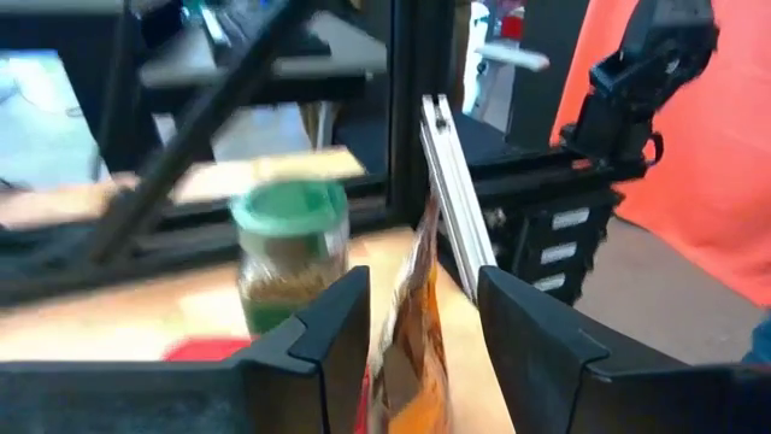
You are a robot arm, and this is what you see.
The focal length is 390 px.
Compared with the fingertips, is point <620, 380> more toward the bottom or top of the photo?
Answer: Point <620, 380> is closer to the bottom edge than the fingertips.
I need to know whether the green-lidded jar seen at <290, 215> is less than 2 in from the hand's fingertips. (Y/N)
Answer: N
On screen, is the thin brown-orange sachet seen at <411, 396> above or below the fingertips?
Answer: The thin brown-orange sachet seen at <411, 396> appears below the fingertips in the image.
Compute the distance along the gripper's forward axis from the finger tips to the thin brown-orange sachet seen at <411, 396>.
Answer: Counting only the direction the gripper points, the thin brown-orange sachet seen at <411, 396> is ahead of the jaw tips by 0.007 m.
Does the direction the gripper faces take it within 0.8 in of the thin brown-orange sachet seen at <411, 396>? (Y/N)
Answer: N
